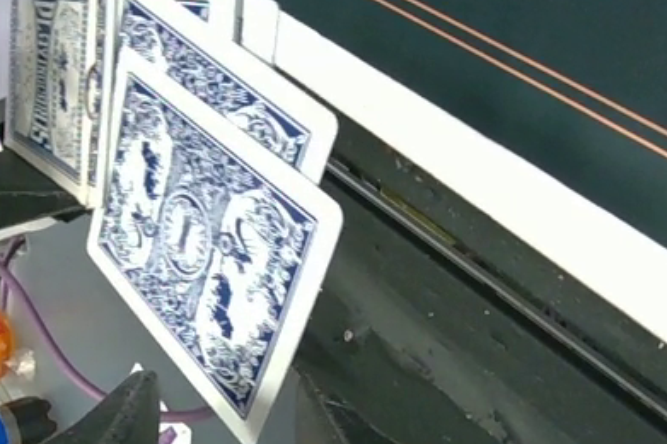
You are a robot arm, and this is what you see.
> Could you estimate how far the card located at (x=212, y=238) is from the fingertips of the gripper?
~3.3 cm
